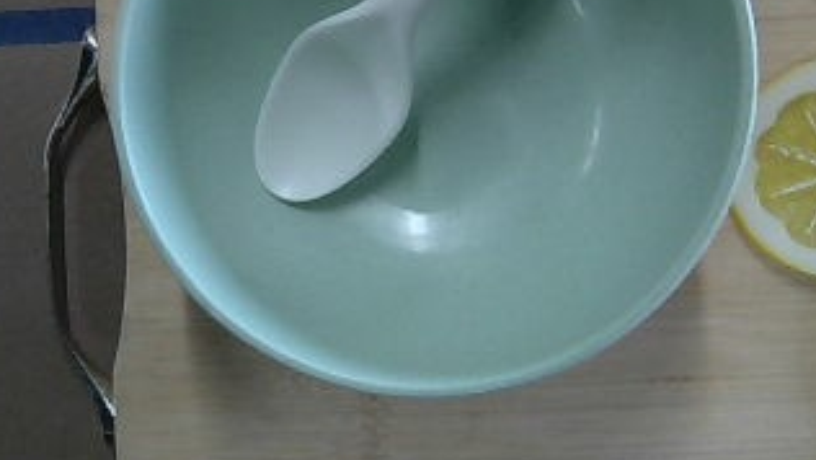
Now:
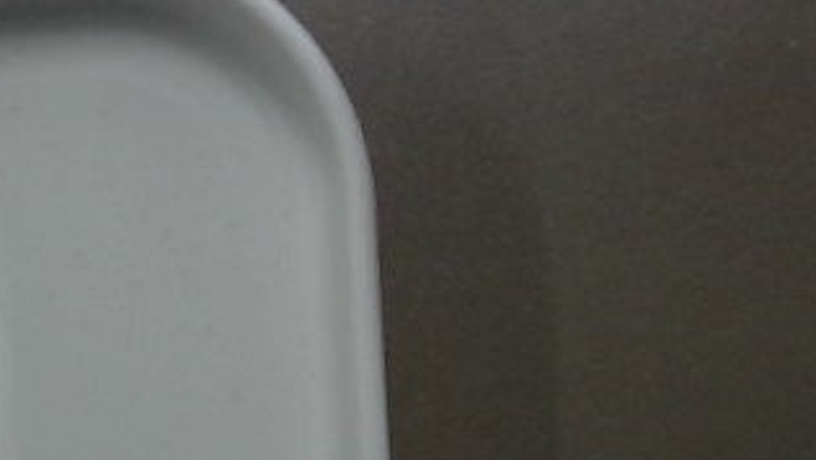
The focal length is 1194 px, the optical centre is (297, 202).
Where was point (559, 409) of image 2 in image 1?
out of view
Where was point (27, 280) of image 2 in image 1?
out of view
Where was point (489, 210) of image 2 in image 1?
out of view
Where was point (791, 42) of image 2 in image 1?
out of view
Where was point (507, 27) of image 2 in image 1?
out of view
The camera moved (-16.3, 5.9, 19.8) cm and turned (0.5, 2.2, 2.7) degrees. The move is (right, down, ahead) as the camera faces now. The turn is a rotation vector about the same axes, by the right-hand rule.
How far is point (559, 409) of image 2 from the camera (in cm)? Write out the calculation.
In image 1: out of view, so can't triangulate
Depth: about 15.0 cm
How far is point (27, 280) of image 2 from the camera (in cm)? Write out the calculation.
In image 1: out of view, so can't triangulate
Depth: about 15.3 cm
